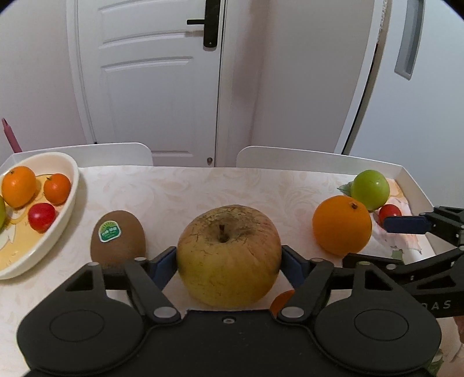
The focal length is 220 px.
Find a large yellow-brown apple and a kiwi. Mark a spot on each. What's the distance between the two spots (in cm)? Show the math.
Large yellow-brown apple: at (229, 251), depth: about 11.5 cm
Kiwi: at (118, 236), depth: about 14.7 cm
Gap in the image plane: about 8.4 cm
Depth gap = 14.7 - 11.5 = 3.2 cm
Distance = sqrt(gap in the image plane^2 + depth gap^2) = sqrt(8.4^2 + 3.2^2) = 9.0 cm
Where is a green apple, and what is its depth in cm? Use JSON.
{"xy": [369, 186], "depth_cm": 22.2}
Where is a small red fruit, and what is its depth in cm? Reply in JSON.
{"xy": [389, 210], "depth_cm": 21.6}
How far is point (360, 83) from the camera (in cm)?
25.2
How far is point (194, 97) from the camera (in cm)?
101.6
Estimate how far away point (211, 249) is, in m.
0.117
